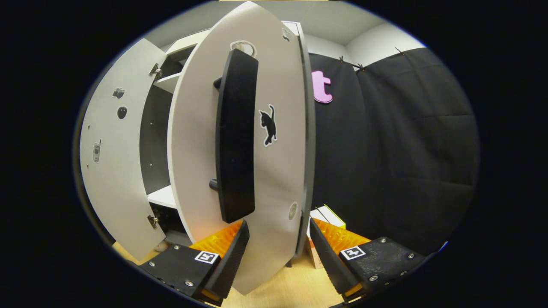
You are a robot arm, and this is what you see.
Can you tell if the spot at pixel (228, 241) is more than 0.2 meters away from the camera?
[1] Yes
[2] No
[2] No
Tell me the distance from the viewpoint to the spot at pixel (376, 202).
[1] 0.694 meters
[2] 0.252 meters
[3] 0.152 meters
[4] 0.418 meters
[1] 0.694 meters
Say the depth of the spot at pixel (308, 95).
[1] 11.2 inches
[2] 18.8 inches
[1] 11.2 inches
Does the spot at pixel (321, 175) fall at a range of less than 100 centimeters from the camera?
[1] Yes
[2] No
[1] Yes
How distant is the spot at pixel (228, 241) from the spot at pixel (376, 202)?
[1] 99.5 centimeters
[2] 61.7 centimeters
[1] 99.5 centimeters
